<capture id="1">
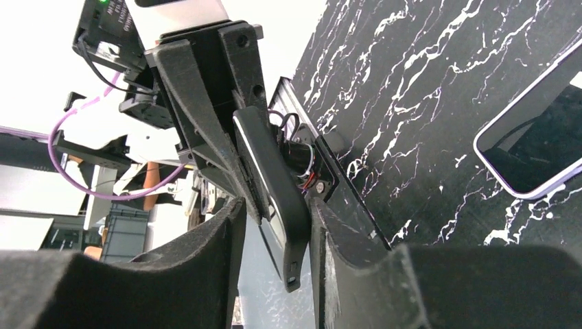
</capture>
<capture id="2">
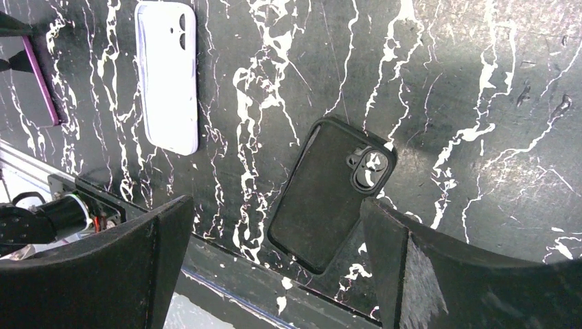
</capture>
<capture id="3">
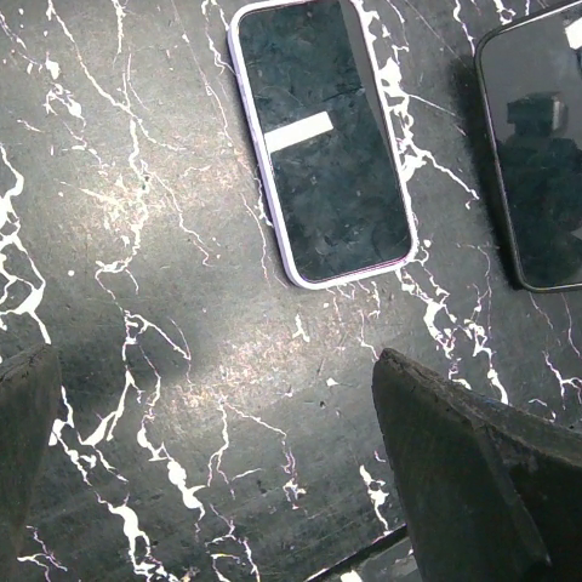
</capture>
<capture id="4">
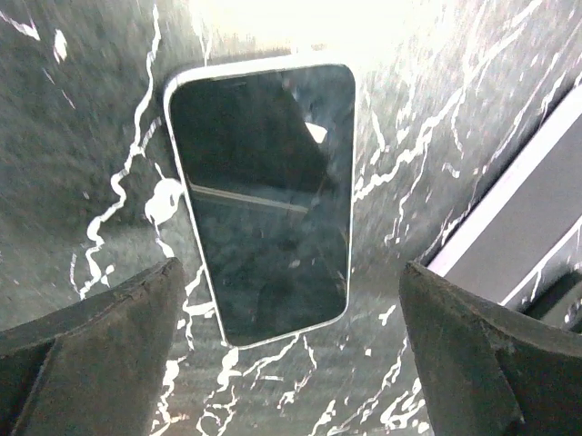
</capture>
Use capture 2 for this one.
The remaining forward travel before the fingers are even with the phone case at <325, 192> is 74 millimetres.
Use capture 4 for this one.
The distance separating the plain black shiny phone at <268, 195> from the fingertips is 40 millimetres.
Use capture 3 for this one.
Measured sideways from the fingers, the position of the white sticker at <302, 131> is 44 millimetres right.
